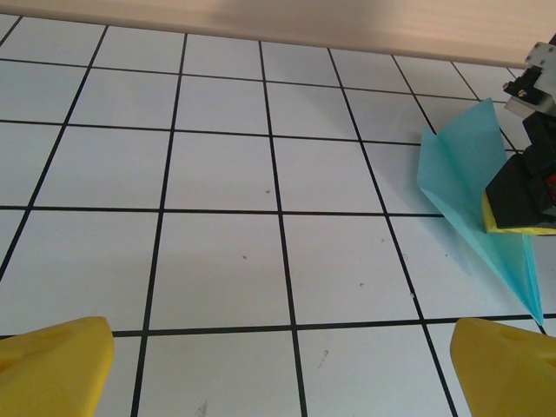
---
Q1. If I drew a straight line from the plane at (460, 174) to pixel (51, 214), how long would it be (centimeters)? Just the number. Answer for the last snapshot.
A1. 36.9

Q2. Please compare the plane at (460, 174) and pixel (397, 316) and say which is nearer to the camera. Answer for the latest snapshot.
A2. pixel (397, 316)

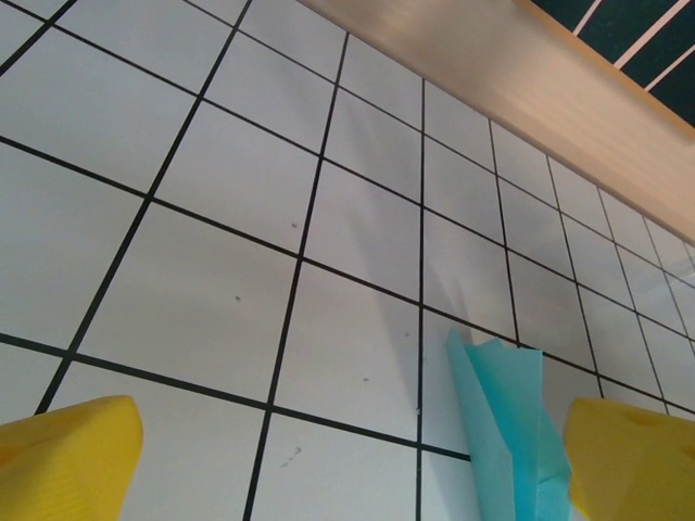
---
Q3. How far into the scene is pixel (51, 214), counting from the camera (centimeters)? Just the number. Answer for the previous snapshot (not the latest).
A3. 26.5

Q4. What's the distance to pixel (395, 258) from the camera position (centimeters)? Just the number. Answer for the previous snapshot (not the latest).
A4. 28.8

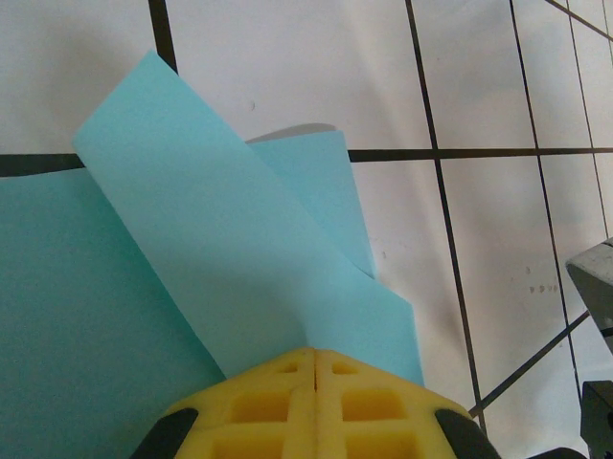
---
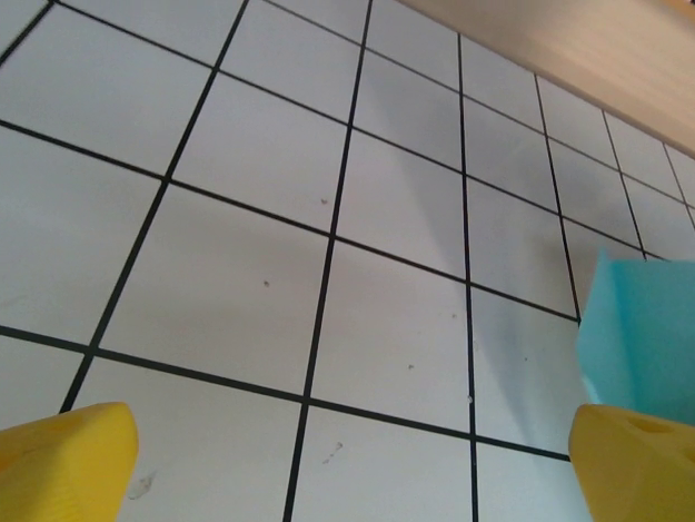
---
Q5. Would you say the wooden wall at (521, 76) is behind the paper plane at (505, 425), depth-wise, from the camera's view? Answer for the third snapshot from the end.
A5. yep

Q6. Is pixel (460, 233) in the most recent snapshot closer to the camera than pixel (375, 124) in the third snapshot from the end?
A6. yep

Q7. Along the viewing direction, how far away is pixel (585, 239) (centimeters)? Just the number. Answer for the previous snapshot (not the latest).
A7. 23.9

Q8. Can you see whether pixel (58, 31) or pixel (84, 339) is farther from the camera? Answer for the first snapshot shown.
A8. pixel (58, 31)

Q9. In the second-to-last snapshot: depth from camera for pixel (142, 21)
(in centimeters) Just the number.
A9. 8.2

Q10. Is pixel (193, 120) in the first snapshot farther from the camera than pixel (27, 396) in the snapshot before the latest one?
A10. yep

